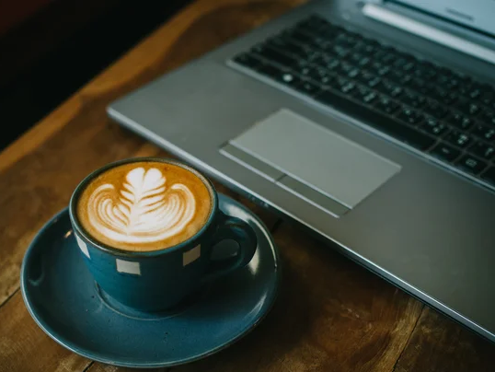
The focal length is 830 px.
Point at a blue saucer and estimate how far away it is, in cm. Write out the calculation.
Position in the image: (135, 329)
Edges: (25, 301), (271, 305)
Size in pixels = sqrt((271 - 25)^2 + (305 - 301)^2) = 246 px
Physical size ≈ 15.2 cm
Distance from the camera = focal length * physical size / size in pixels = 830 * 15.2 / 246 = 51.3 cm
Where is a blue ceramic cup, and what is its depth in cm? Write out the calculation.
Position in the image: (168, 262)
Edges: (86, 261), (255, 248)
Size in pixels = sqrt((255 - 86)^2 + (261 - 248)^2) = 169 px
Physical size ≈ 9.9 cm
Distance from the camera = focal length * physical size / size in pixels = 830 * 9.9 / 169 = 48.6 cm
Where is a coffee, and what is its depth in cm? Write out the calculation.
Position in the image: (143, 205)
Edges: (76, 211), (211, 201)
Size in pixels = sqrt((211 - 76)^2 + (211 - 201)^2) = 135 px
Physical size ≈ 8.0 cm
Distance from the camera = focal length * physical size / size in pixels = 830 * 8.0 / 135 = 49.2 cm
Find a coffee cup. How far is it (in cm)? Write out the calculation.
Position in the image: (154, 231)
Edges: (69, 205), (249, 259)
Size in pixels = sqrt((249 - 69)^2 + (259 - 205)^2) = 188 px
Physical size ≈ 11.1 cm
Distance from the camera = focal length * physical size / size in pixels = 830 * 11.1 / 188 = 49.0 cm
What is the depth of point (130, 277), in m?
0.479
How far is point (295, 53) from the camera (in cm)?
69.3
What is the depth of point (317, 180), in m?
0.578
